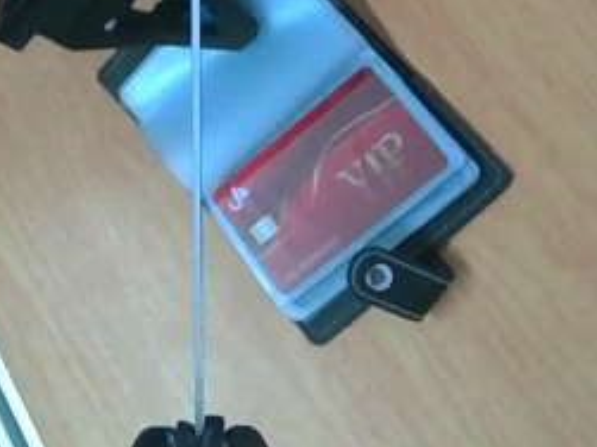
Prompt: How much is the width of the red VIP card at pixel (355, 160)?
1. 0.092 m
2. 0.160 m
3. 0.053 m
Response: 3

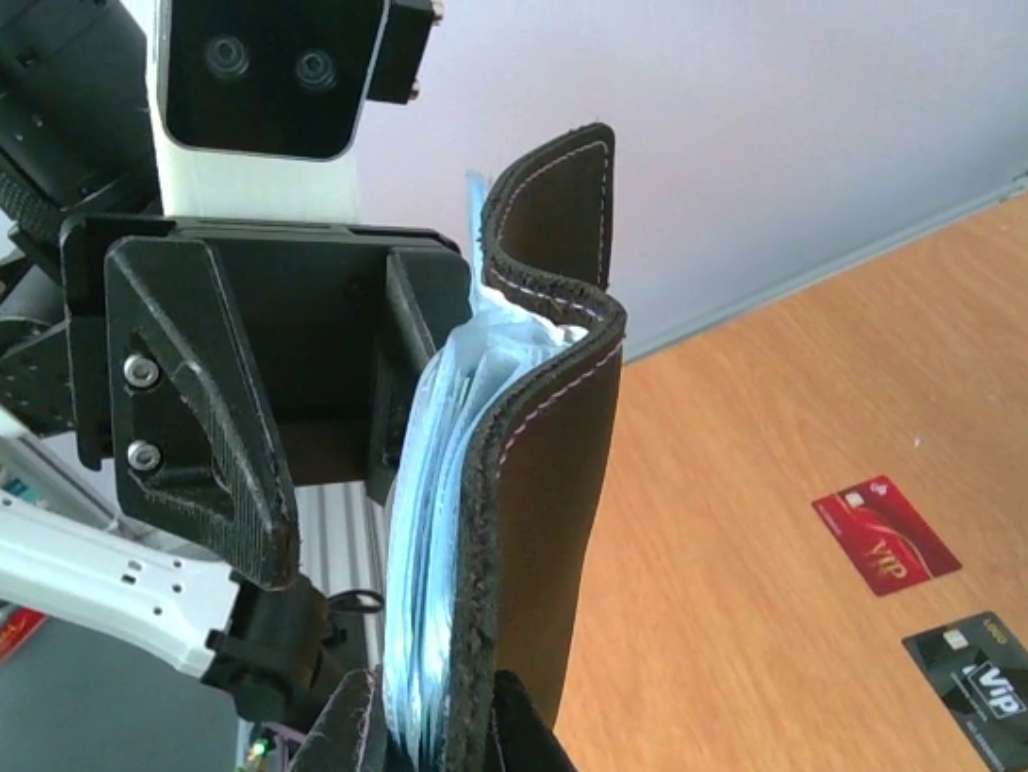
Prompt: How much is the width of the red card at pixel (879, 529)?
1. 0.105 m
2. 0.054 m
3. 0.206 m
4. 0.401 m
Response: 2

